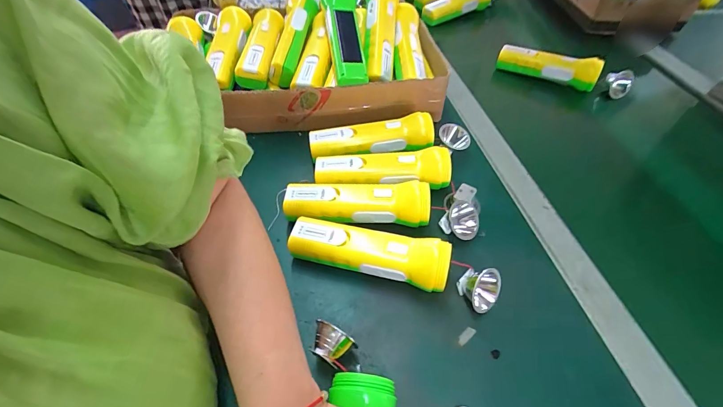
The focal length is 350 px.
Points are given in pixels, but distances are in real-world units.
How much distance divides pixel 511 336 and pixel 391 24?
0.515 m

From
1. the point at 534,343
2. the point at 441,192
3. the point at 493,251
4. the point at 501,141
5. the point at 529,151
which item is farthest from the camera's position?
the point at 529,151

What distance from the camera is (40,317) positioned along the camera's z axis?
0.156 m

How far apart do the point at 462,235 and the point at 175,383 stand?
30.3cm

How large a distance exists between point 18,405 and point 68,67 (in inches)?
6.00

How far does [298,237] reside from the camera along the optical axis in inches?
14.40

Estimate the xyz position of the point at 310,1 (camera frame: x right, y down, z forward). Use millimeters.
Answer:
(-86, -341, 594)

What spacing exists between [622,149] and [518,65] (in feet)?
1.094

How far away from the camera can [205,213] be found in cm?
24.7

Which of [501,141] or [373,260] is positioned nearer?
[373,260]

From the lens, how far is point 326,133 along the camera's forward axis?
47.1 cm

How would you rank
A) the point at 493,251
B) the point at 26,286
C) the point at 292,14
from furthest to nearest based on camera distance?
the point at 292,14 > the point at 493,251 > the point at 26,286

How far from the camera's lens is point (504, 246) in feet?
1.306

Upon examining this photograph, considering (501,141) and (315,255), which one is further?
(501,141)

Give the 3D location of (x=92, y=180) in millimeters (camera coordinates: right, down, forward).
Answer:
(-137, -12, 178)

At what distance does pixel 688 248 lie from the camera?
836 mm

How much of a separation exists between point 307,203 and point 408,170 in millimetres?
129

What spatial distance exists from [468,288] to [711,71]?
1268 millimetres

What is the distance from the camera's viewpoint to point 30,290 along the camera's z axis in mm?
155

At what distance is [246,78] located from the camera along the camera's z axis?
0.502 metres

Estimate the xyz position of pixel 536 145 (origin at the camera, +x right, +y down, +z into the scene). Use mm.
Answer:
(414, -137, 828)

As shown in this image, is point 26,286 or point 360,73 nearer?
point 26,286

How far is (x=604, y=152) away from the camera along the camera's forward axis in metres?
0.790
